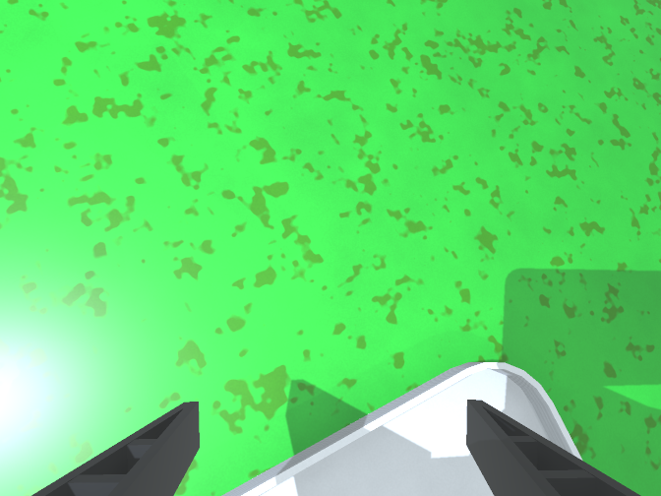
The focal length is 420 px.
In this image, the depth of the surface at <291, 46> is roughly twenty-one centimetres.
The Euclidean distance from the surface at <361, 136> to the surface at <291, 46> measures six centimetres.
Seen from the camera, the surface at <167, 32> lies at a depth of twenty centimetres.
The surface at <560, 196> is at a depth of twenty-two centimetres.
